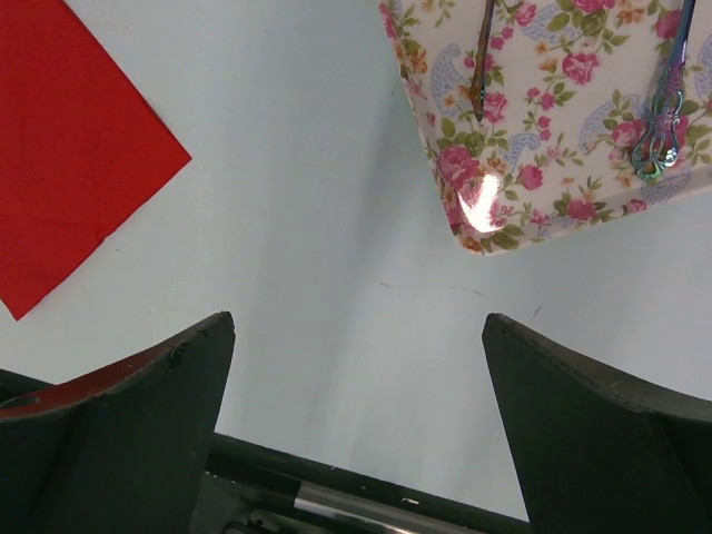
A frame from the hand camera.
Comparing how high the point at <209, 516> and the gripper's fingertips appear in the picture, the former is lower.
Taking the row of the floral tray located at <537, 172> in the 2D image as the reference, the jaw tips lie below it.
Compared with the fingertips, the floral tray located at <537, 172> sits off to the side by 11 cm right.
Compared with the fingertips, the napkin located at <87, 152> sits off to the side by 19 cm left.
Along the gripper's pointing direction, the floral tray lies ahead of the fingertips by 14 cm.
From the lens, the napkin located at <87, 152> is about 30 cm away.
